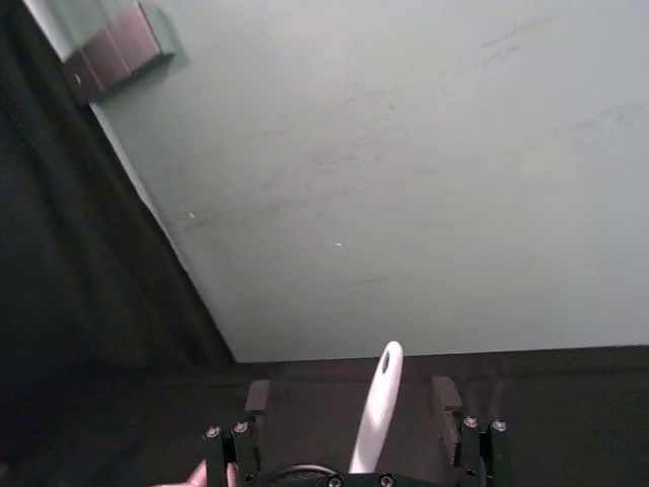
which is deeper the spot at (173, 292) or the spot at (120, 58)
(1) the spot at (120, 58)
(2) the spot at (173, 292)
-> (2)
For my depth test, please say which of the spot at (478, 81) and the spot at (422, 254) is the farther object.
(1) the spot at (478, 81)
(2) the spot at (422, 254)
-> (2)
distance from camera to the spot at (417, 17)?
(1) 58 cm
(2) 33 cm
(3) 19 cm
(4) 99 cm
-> (1)
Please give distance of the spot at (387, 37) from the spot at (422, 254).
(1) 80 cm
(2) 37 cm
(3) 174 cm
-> (2)
